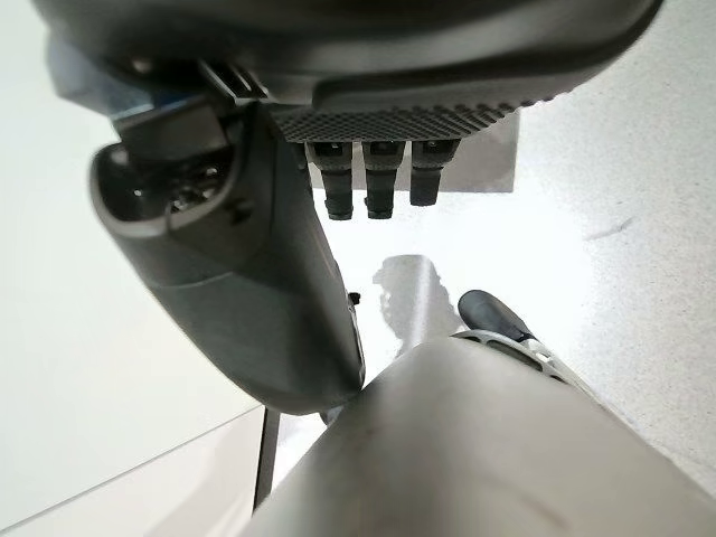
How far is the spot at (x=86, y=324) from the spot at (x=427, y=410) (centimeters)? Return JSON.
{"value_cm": 32.3}
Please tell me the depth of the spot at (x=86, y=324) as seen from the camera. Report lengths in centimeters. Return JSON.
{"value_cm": 29.3}
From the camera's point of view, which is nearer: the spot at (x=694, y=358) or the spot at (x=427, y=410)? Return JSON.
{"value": "spot at (x=427, y=410)"}
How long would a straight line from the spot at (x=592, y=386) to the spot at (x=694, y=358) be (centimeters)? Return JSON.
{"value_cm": 15.2}
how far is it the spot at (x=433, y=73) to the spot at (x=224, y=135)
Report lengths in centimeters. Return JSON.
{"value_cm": 3.6}
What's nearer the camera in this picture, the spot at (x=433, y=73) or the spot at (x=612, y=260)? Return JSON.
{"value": "spot at (x=433, y=73)"}
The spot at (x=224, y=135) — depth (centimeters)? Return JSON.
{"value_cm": 5.0}
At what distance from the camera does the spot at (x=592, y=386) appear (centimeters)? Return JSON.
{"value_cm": 53.0}
